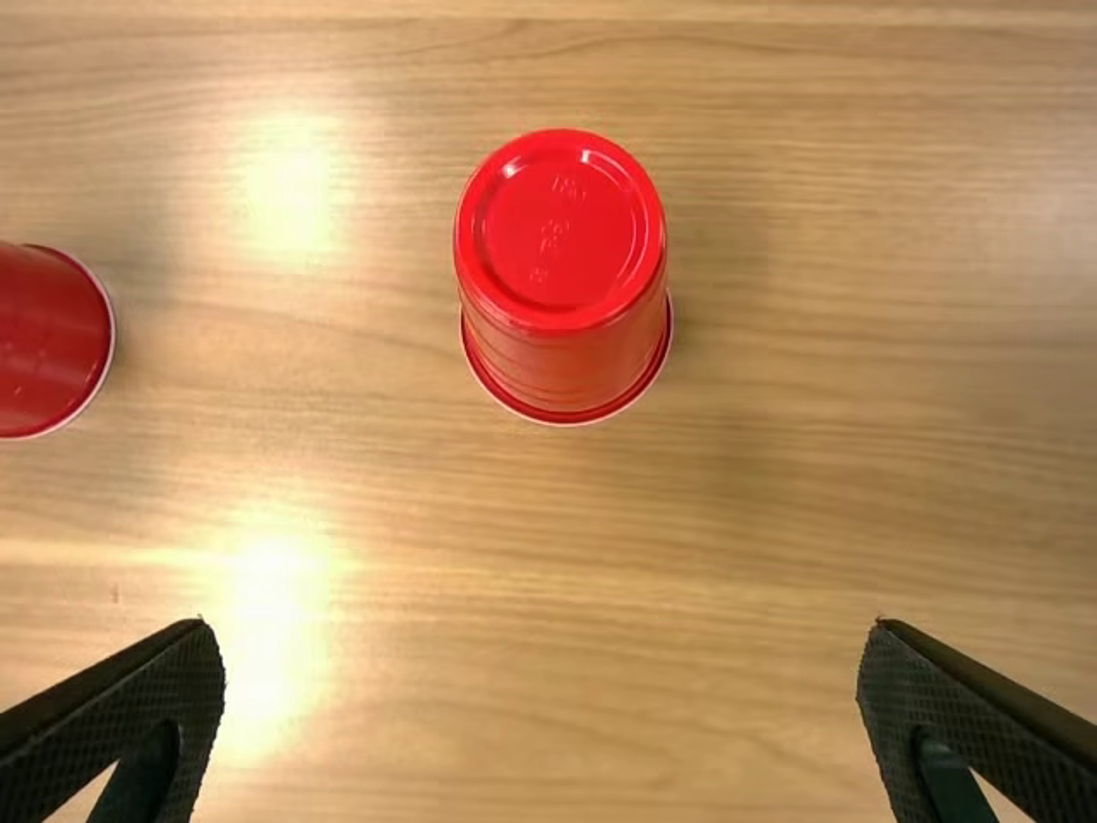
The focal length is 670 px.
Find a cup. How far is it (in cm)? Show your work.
Position in the image: (561, 223)
Edges: (458, 285), (665, 269)
Apparent size = √((665 − 458)² + (285 − 269)²) = 208 px
Actual size ≈ 6.0 cm
Depth = focal length × actual size / apparent size = 670 × 6.0 / 208 = 19.3 cm
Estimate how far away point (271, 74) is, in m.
0.326
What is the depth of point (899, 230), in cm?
30.0
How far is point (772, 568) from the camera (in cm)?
29.0
